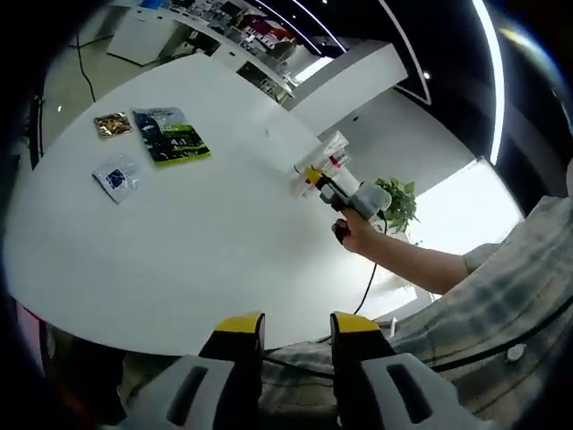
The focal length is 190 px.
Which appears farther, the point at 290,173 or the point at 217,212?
the point at 290,173

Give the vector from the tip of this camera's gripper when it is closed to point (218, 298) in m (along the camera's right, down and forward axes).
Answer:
(-0.085, 0.033, 0.071)

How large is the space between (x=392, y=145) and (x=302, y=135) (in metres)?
2.425

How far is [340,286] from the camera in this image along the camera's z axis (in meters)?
0.428

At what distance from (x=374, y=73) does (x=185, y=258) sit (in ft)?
10.463

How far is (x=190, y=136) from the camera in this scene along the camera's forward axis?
27.6 centimetres

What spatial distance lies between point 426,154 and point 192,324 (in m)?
3.151

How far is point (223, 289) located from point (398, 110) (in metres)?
3.751

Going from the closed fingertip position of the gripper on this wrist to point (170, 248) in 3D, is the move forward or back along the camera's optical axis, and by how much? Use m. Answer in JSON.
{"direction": "forward", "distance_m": 0.053}

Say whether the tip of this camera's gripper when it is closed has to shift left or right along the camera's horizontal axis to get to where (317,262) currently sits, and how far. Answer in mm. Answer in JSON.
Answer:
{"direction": "right", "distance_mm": 52}

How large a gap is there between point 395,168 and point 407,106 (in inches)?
55.31

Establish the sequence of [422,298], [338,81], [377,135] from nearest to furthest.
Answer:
[422,298] < [338,81] < [377,135]

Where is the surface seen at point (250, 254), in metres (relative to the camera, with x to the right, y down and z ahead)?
(-0.065, 0.041, 0.269)

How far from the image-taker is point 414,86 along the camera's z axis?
2.103 meters

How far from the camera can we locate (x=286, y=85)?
7.130ft

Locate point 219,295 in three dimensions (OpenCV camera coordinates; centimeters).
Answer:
(-8.8, 8.0, 19.9)

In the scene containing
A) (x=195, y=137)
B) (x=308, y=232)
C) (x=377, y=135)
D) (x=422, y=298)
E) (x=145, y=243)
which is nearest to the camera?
(x=145, y=243)

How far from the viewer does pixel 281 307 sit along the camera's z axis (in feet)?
0.858

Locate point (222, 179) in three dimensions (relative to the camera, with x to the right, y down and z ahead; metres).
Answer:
(-0.123, -0.080, 0.298)

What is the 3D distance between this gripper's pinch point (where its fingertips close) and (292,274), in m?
0.197

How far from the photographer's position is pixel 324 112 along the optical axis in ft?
8.267

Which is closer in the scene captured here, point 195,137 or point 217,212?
point 217,212

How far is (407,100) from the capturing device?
245.6 centimetres

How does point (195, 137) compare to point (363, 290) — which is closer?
point (195, 137)

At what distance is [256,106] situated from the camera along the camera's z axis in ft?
2.084

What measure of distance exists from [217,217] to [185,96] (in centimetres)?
33.7

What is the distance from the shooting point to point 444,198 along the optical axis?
1.962 m
